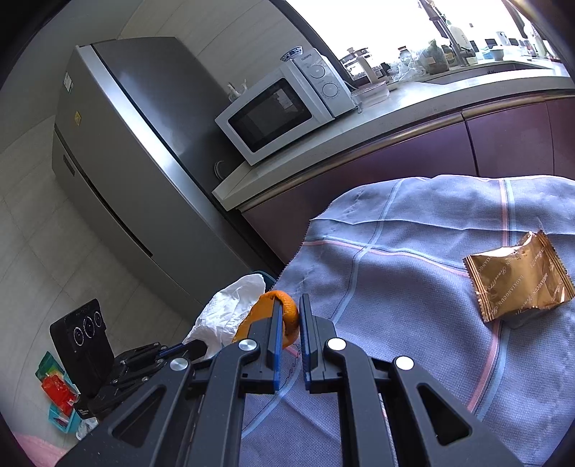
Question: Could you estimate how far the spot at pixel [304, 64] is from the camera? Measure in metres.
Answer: Approx. 0.501 metres

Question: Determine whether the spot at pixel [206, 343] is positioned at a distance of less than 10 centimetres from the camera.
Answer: No

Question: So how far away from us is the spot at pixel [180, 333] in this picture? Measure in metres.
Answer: Approx. 1.343 metres

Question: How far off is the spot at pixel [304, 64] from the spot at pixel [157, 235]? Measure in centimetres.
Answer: Approx. 82.1 centimetres

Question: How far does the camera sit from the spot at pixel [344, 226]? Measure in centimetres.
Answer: Approx. 31.5 centimetres

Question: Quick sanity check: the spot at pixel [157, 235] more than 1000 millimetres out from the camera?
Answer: No

